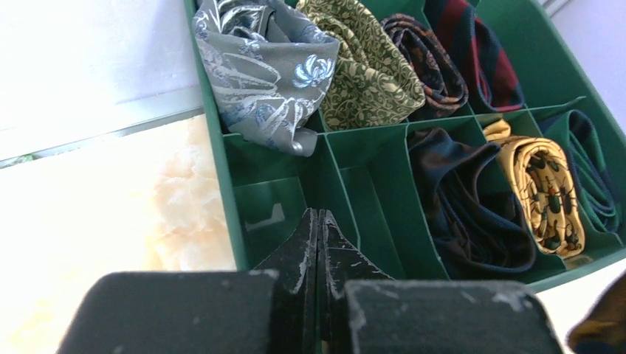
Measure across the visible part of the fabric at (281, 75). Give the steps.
Real size ≈ 5.7 cm
Edges: (200, 55), (328, 87)
Size in pixels = sqrt((328 - 200)^2 + (87 - 55)^2) = 132 px
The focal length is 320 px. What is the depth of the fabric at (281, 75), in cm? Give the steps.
Distance from the camera = focal length * real size / size in pixels = 320 * 5.7 / 132 = 13.8 cm
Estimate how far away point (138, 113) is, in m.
0.218
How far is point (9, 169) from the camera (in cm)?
18.4
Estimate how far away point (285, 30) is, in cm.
15.6
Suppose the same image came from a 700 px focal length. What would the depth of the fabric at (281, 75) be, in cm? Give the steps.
Distance from the camera = focal length * real size / size in pixels = 700 * 5.7 / 132 = 30.2 cm
